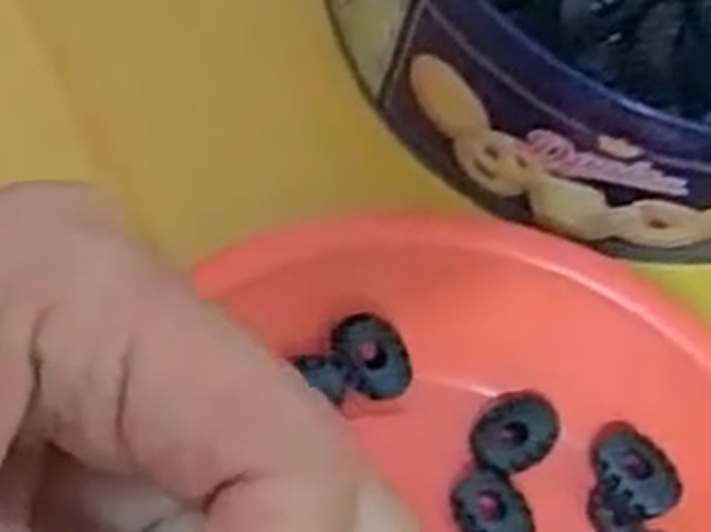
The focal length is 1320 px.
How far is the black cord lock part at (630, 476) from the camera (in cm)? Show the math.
Edge pixels: (590, 446), (681, 497)
Actual span: about 2.6 cm
Apparent span = sqrt((681 - 590)^2 + (497 - 446)^2) = 104 px
Depth = focal length * actual span / apparent span = 1320 * 2.6 / 104 = 33.0 cm
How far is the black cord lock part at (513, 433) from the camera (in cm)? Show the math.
Edge pixels: (469, 433), (559, 433)
Actual span: about 2.3 cm
Apparent span = 559 - 469 = 90 px
Depth = focal length * actual span / apparent span = 1320 * 2.3 / 90 = 33.7 cm
